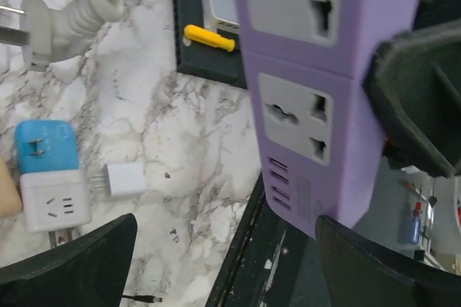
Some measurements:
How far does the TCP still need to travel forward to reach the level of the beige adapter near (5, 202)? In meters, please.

Roughly 0.08 meters

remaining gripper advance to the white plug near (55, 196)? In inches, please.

Roughly 4 inches

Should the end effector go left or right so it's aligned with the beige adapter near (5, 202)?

Left

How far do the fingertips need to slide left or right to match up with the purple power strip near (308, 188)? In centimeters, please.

4 centimeters right

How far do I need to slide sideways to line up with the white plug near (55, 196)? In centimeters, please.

17 centimeters left

